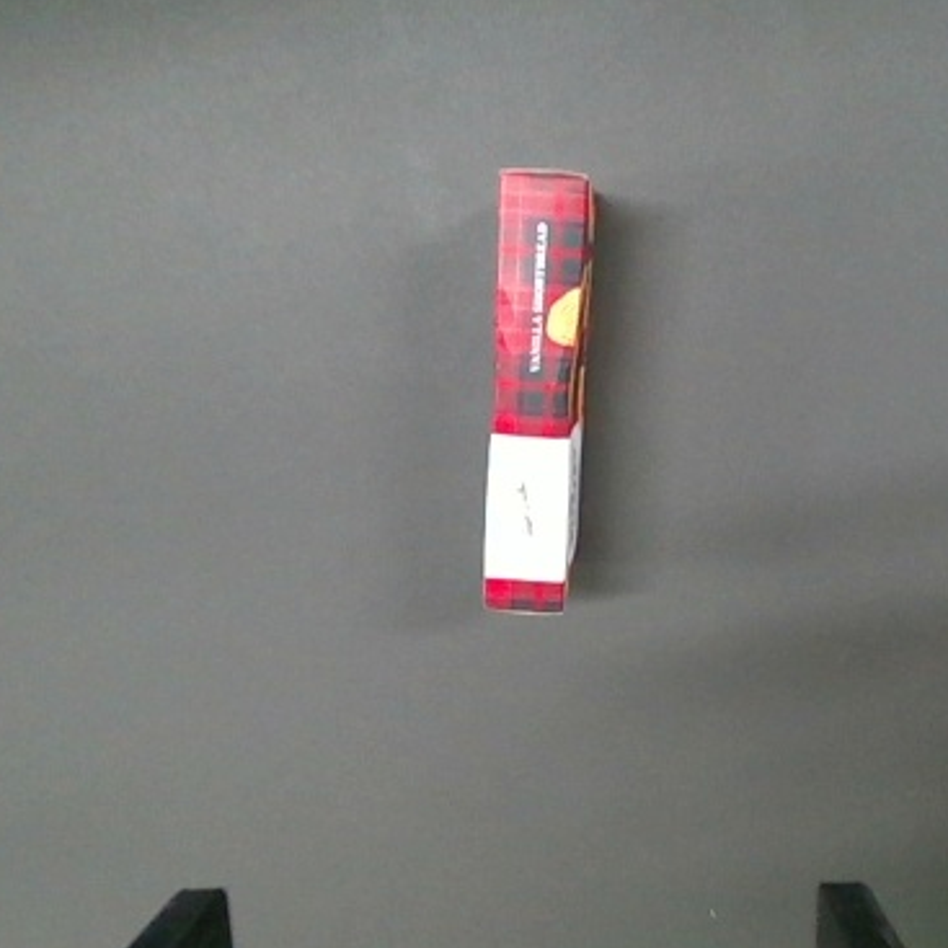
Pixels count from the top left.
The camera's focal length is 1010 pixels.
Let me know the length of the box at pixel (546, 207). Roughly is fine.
21 cm
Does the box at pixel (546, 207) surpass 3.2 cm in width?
Yes
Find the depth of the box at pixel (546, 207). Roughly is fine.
46 cm
